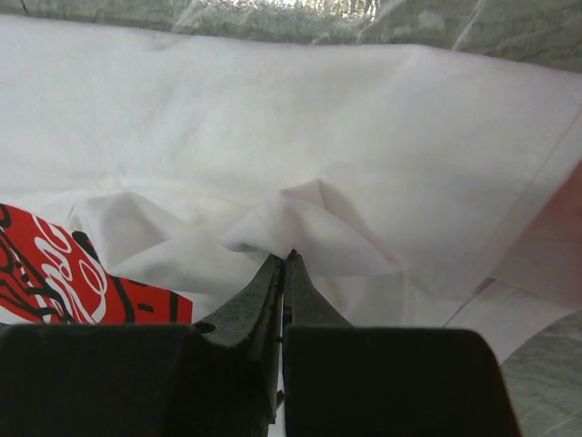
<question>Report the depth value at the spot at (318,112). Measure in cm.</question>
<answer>14.1 cm</answer>
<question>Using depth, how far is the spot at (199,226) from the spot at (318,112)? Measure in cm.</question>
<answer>8.2 cm</answer>
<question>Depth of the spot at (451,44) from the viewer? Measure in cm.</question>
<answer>12.0 cm</answer>
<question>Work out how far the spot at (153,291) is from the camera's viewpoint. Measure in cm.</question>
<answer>23.0 cm</answer>
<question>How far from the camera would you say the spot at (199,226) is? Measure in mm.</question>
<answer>178 mm</answer>
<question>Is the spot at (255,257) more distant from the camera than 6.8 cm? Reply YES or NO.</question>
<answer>YES</answer>
